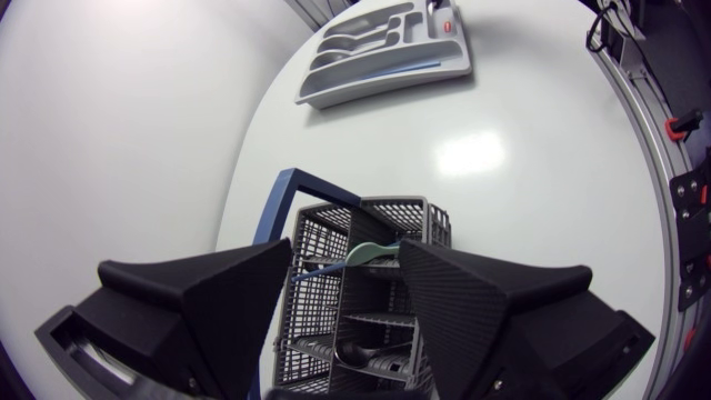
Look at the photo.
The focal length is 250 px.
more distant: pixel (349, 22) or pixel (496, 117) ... pixel (349, 22)
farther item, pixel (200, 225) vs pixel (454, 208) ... pixel (200, 225)
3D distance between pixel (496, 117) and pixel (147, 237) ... 72.3 cm
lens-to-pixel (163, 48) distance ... 50.5 cm
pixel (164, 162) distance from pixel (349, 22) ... 59.7 cm
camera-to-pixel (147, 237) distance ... 43.9 cm
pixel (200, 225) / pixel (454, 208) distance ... 58.9 cm
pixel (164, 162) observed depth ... 51.0 cm
